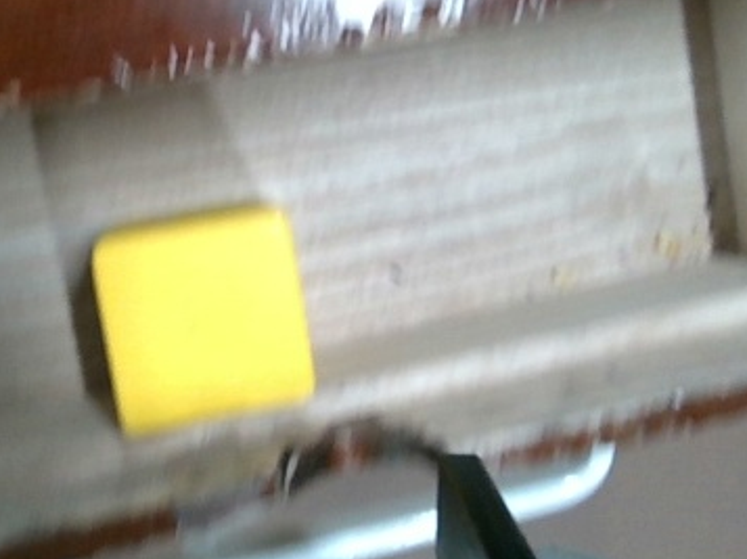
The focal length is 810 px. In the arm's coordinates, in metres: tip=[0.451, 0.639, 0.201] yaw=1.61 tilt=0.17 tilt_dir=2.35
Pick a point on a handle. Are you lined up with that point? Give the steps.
Handle: at (323, 555)
Going straight down, the gripper lands at: (201, 418)
Gap right in the picture ≈ 0.035 m
Gap up in the picture ≈ -0.047 m
Picture right, in the arm's axes = (cos(yaw), sin(yaw)) = (cos(1.61), sin(1.61)) = (-0.039, 0.999)
Picture up, in the arm's axes = (-sin(yaw), cos(yaw)) = (-0.999, -0.039)
Move = gap right × picture right + gap up × picture up = 0.035 × (-0.039, 0.999) + (-0.047) × (-0.999, -0.039) = (0.046, 0.037) m
New position = tip + move = (0.451, 0.639) + (0.046, 0.037) = (0.497, 0.676) m
Length of the move = √(0.046² + 0.037²) = 0.059 m
Lined up (within 0.02 m)? 0.059 ≥ 0.02, so no
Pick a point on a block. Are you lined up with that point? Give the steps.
Block: at (201, 317)
Going straight down, the gripper lands at: (201, 418)
Gap right in the picture ≈ 0.001 m
Gap up in the picture ≈ 0.025 m
Picture right, in the arm's axes = (cos(yaw), sin(yaw)) = (cos(1.61), sin(1.61)) = (-0.039, 0.999)
Picture up, in the arm's axes = (-sin(yaw), cos(yaw)) = (-0.999, -0.039)
Move = gap right × picture right + gap up × picture up = 0.001 × (-0.039, 0.999) + 0.025 × (-0.999, -0.039) = (-0.025, 0.000) m
New position = tip + move = (0.451, 0.639) + (-0.025, 0.000) = (0.426, 0.639) m
Length of the move = √((-0.025)² + 0.000²) = 0.025 m
Lined up (within 0.02 m)? 0.025 ≥ 0.02, so no
